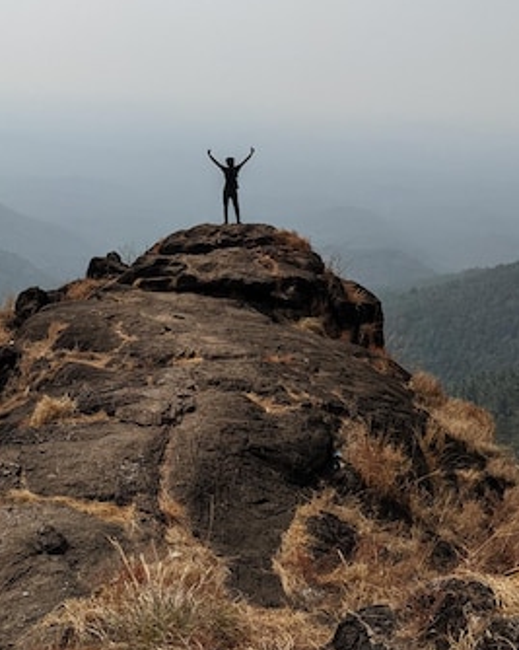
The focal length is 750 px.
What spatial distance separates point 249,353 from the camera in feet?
31.7

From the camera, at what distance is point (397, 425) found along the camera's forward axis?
29.1ft

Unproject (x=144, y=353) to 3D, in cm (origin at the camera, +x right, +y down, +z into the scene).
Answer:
(-144, 35, 945)

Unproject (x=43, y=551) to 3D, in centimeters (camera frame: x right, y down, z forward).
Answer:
(-156, 162, 561)

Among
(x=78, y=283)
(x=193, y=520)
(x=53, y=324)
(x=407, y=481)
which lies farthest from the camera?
(x=78, y=283)

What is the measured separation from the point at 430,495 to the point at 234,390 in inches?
91.7

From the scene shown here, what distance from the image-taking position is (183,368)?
8970 millimetres

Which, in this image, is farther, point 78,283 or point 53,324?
point 78,283

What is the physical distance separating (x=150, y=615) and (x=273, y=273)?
8.94 m

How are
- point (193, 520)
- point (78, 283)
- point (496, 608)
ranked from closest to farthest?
point (496, 608) → point (193, 520) → point (78, 283)

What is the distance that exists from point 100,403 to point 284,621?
384 centimetres

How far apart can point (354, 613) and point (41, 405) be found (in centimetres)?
437

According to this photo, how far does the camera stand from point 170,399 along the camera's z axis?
8186 mm

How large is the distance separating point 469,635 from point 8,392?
611cm

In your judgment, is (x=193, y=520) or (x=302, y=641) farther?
(x=193, y=520)

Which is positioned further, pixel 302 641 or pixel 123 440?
pixel 123 440

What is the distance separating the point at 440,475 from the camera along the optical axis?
27.3 feet

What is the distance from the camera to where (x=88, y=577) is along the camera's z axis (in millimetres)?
5336

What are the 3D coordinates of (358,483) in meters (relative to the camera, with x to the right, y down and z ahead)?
(0.93, 1.49, 7.41)

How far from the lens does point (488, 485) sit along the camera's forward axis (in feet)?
29.4

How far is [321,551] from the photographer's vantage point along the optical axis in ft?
20.4

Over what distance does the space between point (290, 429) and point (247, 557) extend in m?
2.11

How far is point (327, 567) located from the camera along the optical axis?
19.7ft
